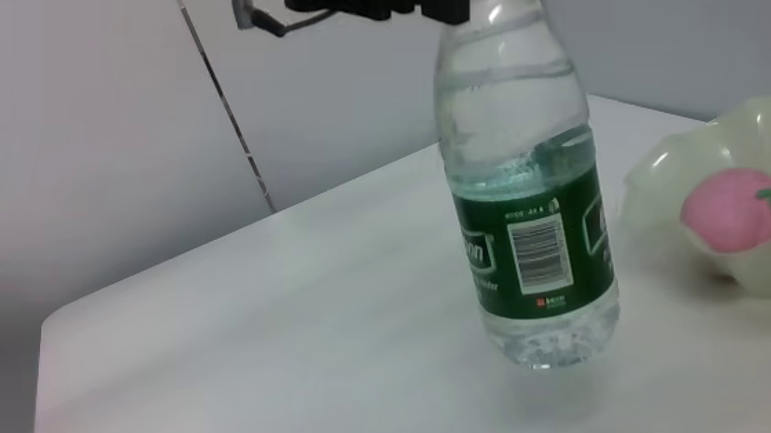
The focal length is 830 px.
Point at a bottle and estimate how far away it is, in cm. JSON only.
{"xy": [516, 137], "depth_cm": 32.5}
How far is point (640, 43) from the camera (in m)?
0.793
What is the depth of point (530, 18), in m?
0.318
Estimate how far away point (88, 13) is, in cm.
78.6
